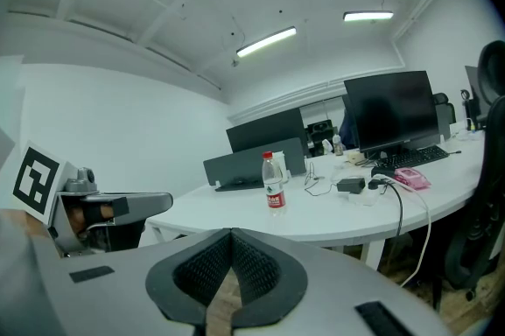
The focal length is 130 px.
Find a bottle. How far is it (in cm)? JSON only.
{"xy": [270, 167], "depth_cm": 43.1}
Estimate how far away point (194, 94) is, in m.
2.608
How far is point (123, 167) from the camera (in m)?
1.284
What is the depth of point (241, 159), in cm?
100.1
